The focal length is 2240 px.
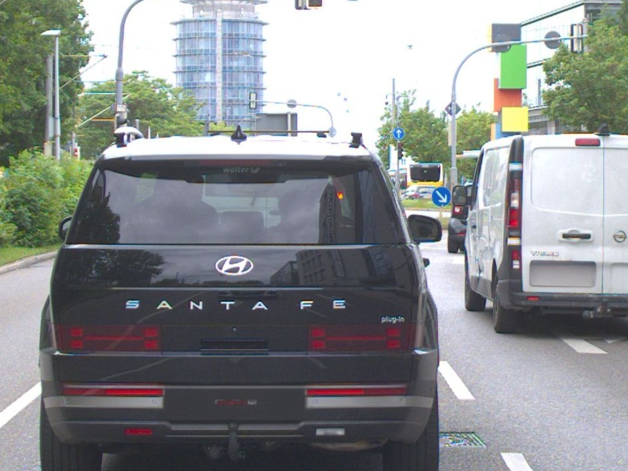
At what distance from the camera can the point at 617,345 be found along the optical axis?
20.6 meters

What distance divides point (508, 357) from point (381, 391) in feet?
32.3

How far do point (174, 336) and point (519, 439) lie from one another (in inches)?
158

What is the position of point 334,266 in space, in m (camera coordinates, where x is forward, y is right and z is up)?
(9.55, 0.09, -0.13)

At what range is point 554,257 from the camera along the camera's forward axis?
20.7 metres

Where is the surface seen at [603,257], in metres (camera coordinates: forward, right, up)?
(20.65, 2.67, -0.20)

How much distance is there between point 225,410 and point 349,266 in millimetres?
827

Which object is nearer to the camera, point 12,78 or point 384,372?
point 384,372

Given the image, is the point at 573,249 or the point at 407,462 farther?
the point at 573,249

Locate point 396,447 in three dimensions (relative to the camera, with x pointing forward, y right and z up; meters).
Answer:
(9.58, 0.36, -0.90)

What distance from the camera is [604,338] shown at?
21434mm

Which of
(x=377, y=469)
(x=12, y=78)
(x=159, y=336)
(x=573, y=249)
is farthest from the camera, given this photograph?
(x=12, y=78)

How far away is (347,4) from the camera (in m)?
53.7

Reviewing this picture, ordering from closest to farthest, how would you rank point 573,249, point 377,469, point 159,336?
1. point 159,336
2. point 377,469
3. point 573,249

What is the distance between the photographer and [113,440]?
955cm

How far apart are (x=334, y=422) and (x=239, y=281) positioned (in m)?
0.74

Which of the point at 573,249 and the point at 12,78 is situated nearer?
the point at 573,249

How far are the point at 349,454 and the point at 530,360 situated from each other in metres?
9.43

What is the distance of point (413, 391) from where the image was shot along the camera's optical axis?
9.52m

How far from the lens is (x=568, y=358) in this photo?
19.1 m

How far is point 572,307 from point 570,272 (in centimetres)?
33

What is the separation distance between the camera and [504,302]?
24.9 metres

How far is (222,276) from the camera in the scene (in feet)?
30.2
